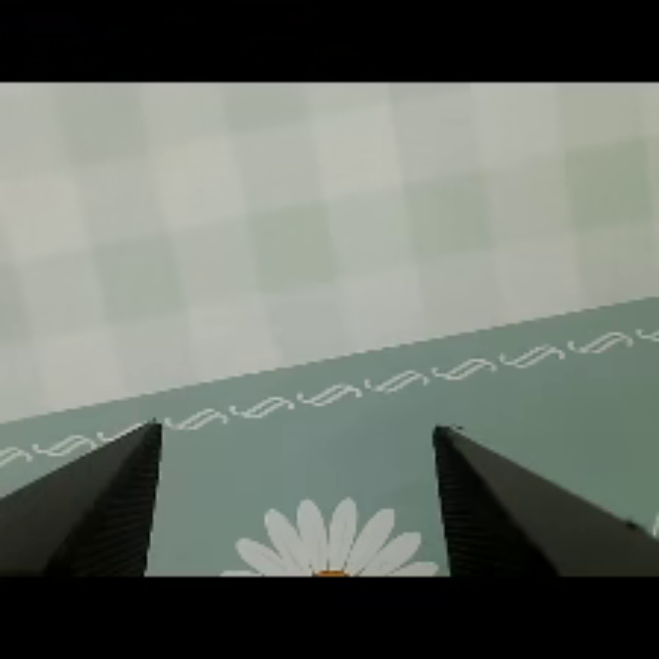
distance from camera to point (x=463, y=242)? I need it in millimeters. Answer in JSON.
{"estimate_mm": 342}
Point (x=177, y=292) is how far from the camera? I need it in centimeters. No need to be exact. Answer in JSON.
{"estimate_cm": 35}
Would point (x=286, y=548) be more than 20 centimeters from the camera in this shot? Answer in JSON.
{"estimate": true}
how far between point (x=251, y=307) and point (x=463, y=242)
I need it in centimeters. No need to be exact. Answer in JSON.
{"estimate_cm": 11}
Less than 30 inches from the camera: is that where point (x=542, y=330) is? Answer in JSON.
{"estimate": true}
